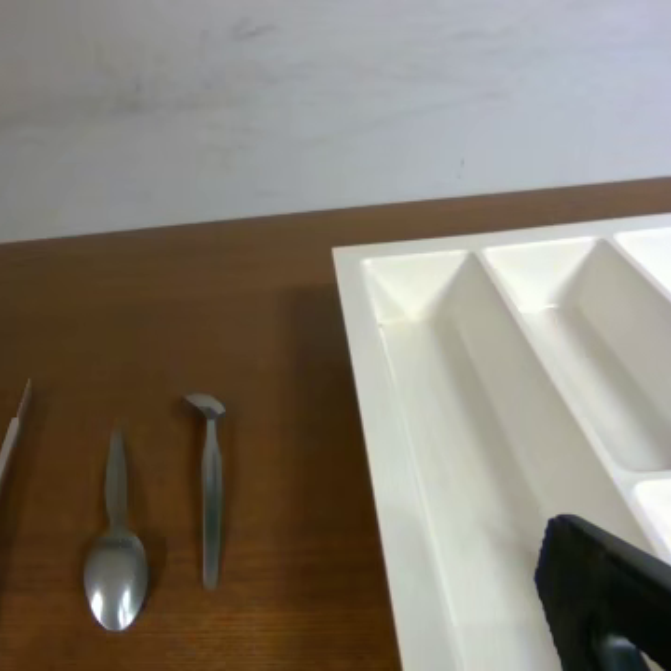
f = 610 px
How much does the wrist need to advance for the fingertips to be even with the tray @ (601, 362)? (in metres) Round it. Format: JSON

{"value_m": 0.25}

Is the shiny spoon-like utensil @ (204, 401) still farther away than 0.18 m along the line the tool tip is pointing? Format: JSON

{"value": true}

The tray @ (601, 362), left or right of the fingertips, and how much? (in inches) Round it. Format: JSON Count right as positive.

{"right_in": 8}

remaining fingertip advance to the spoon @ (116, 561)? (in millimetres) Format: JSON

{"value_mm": 123}

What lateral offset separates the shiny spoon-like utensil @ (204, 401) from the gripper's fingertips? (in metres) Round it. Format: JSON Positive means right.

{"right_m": -0.03}

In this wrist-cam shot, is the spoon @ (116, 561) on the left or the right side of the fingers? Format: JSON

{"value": "left"}

